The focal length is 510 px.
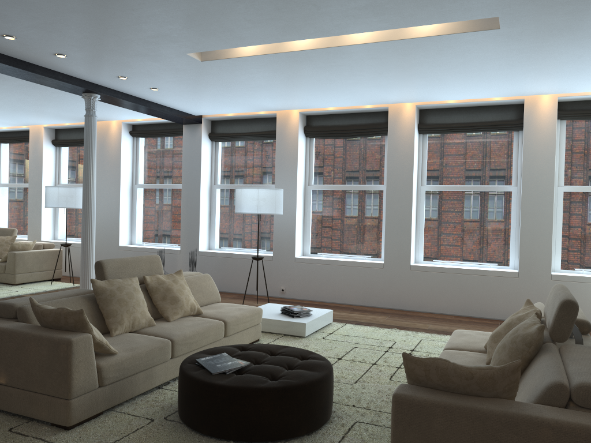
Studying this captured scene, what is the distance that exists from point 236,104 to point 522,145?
416 centimetres

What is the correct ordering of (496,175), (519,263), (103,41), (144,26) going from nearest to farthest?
(144,26) < (103,41) < (519,263) < (496,175)

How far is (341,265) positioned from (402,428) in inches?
221

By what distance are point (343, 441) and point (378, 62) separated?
12.5 ft

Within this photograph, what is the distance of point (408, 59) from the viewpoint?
5238mm

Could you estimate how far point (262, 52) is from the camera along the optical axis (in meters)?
5.23

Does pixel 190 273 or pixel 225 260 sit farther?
pixel 225 260

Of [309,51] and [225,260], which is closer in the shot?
[309,51]

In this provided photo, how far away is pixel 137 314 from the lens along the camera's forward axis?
165 inches

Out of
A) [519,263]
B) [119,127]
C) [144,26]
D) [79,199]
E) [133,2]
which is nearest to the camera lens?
[133,2]

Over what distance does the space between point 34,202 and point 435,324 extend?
8369 mm

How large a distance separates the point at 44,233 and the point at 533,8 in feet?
32.2

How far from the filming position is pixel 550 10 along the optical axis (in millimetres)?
3916

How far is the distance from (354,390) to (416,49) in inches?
126

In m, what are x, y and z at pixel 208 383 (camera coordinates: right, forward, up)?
(-0.52, 3.09, -0.98)

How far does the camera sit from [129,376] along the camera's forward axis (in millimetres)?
3593

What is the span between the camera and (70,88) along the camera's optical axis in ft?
21.4

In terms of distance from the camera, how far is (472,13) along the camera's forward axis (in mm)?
4025

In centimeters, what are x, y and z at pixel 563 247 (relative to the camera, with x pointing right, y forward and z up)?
(365, 698, -35)

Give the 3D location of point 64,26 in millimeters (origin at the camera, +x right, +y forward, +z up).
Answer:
(-2059, 4560, 1740)

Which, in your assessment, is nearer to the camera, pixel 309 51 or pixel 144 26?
pixel 144 26

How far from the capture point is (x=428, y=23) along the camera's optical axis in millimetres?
4255

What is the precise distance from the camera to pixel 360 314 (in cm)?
715
